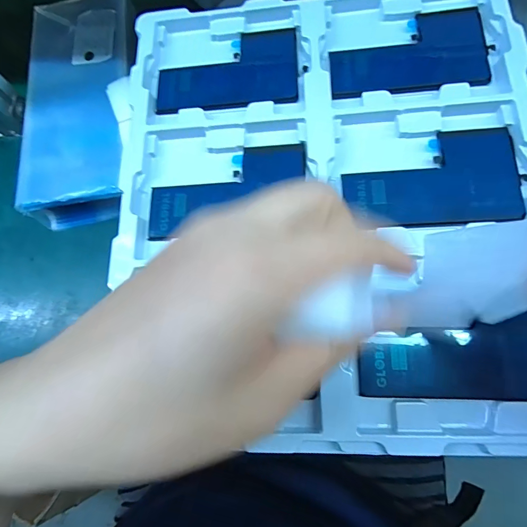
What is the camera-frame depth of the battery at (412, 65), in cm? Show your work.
Opposite edges: (330, 64), (486, 46)
Real size parallel to the image plane: about 11.5 cm
Size in the image = sqrt((486 - 330)^2 + (64 - 46)^2) = 157 px
Focal length: about 340 px
Depth = focal length * real size / size in the image = 340 * 11.5 / 157 = 24.9 cm
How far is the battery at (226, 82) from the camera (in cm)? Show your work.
Opposite edges: (158, 78), (297, 65)
Real size parallel to the image plane: about 10.7 cm
Size in the image = sqrt((297 - 158)^2 + (78 - 65)^2) = 140 px
Depth = focal length * real size / size in the image = 340 * 10.7 / 140 = 26.0 cm
